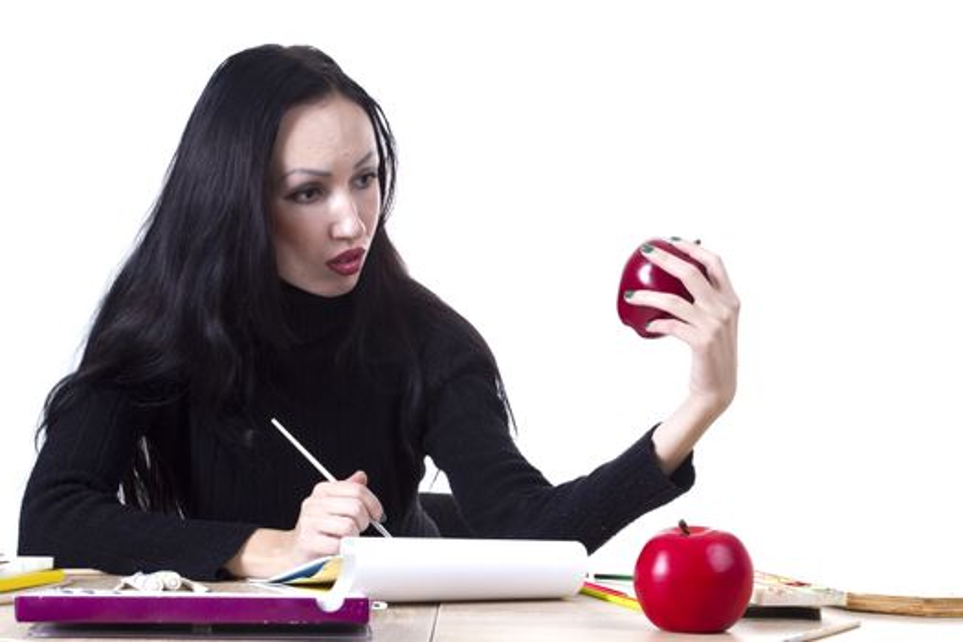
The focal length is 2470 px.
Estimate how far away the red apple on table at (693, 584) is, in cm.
173.2
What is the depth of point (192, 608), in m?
1.657
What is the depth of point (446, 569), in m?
1.869
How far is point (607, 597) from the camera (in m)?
1.934
